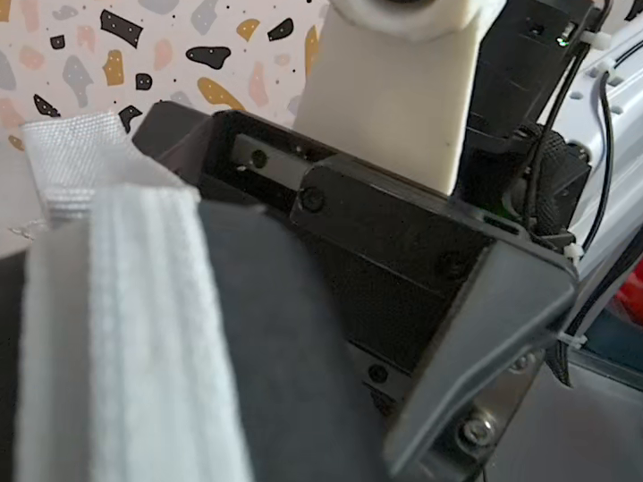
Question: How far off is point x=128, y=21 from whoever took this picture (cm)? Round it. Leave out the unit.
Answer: 65

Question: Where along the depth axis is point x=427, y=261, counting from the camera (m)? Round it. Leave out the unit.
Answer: 0.18

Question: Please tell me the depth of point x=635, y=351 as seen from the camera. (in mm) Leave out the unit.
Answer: 802

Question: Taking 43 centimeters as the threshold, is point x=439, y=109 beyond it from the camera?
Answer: no

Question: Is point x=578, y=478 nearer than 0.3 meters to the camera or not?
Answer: no

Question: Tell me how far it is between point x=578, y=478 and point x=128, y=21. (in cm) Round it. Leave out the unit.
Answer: 61

